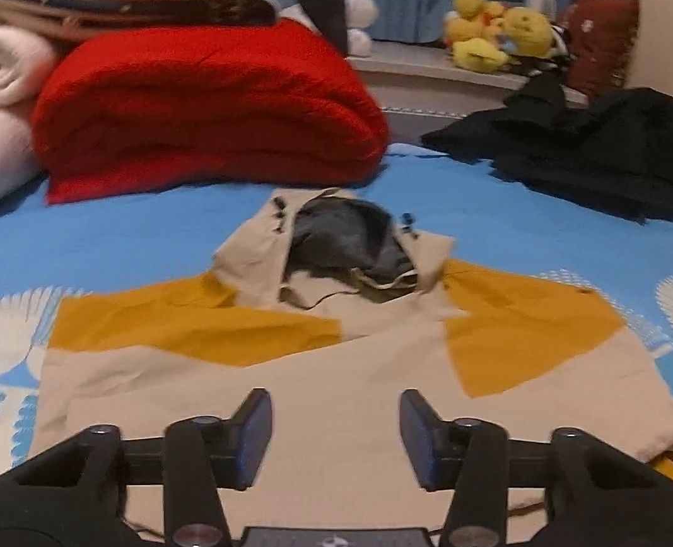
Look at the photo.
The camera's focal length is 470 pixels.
How far away does pixel (x=270, y=319) sit from the point where this was shot in centimetres? Digits only.
41.1

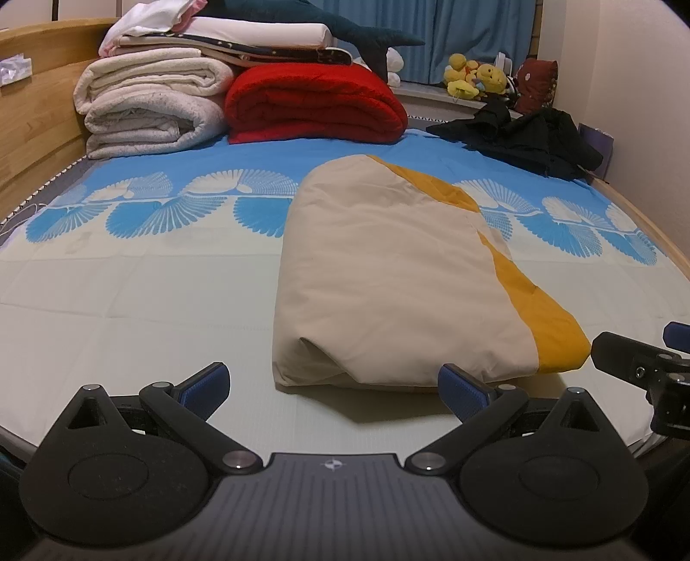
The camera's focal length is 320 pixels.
How far away does pixel (x=165, y=411) sit from the point where this was shot in centimetres? Digits only.
7.4

